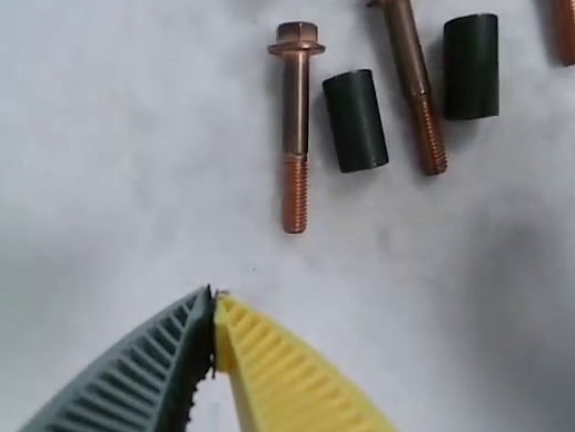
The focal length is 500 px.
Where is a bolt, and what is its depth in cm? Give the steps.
Location: (295, 123)
Endpoints: (294, 22), (308, 197)
Apparent span = √((308 − 294)² + (197 − 22)²) = 176 px
Physical span ≈ 6.4 cm
Distance = focal length × physical span / apparent span = 500 × 6.4 / 176 = 18.2 cm
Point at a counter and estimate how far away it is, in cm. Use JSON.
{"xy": [38, 123], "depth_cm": 20.2}
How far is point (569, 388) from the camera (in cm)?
19.7
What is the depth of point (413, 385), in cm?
20.2
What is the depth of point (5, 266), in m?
0.209
